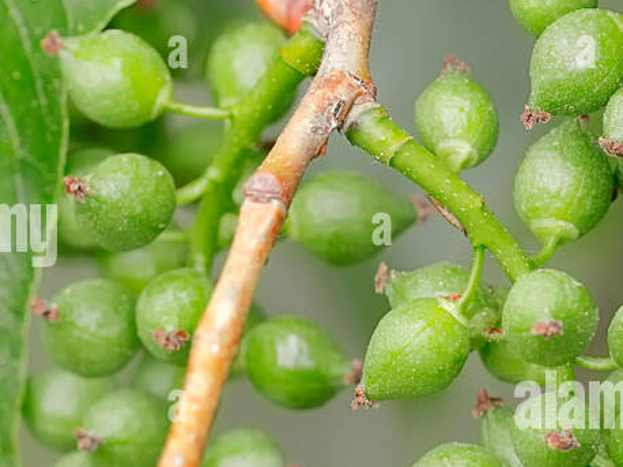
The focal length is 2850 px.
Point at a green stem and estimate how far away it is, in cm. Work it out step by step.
Pixel: (438, 185)
Edges: (359, 116), (529, 267)
Size in the image = sqrt((529 - 359)**2 + (267 - 116)**2) = 227 px
Physical size ~ 1.4 cm
Distance = focal length * physical size / size in the image = 2850 * 1.4 / 227 = 17.6 cm
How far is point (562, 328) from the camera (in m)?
0.169
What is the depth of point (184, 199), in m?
0.188
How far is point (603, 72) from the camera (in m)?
0.174
